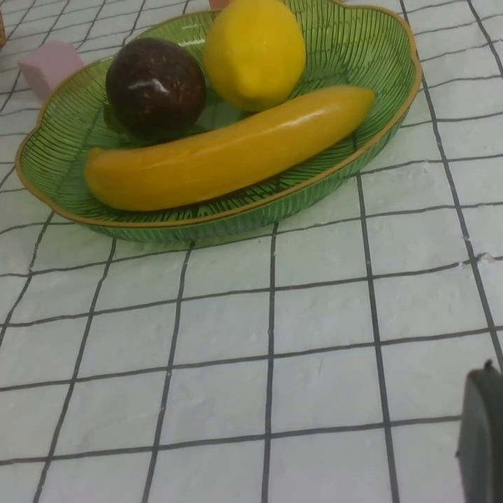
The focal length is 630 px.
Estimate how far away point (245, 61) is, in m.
0.371
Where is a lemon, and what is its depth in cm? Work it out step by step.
Location: (255, 51)
Edges: (202, 55), (305, 55)
Apparent span = 305 - 202 = 103 px
Real span ≈ 6.5 cm
Distance = focal length · real span / apparent span = 630 · 6.5 / 103 = 39.8 cm
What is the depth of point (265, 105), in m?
0.396
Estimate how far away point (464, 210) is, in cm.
32.3
